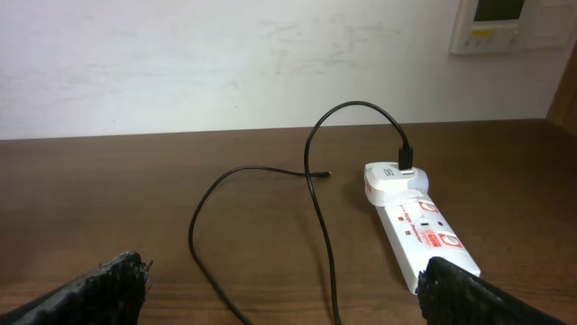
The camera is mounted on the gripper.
Q1. Looking at this photo, would you say the surface at (x=147, y=59) is nearer to the camera than the surface at (x=487, y=239)? (yes/no)
A1. no

Q2. Find the distance between the surface at (x=133, y=150) and the camera. Measure in mm. Just the number.
A2. 574

Q3. Determine the distance from the surface at (x=310, y=55) to the surface at (x=147, y=59). Measure in mm. Just the number.
A3. 318

Q4. Find the distance between the surface at (x=279, y=273) and the camera. Measure in mm. Just the number.
A4. 304

